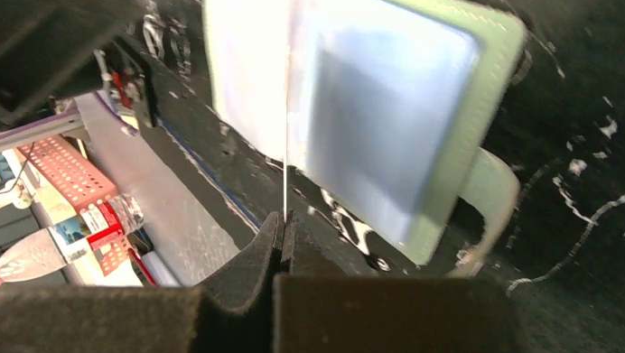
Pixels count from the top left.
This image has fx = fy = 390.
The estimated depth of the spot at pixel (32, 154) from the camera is seven hundred thirty-eight millimetres.
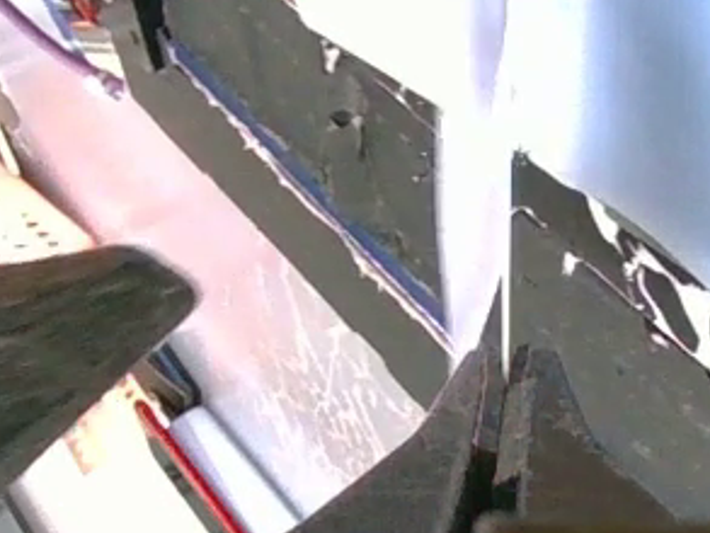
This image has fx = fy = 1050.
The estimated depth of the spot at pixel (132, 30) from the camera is three hundred ninety-six millimetres.
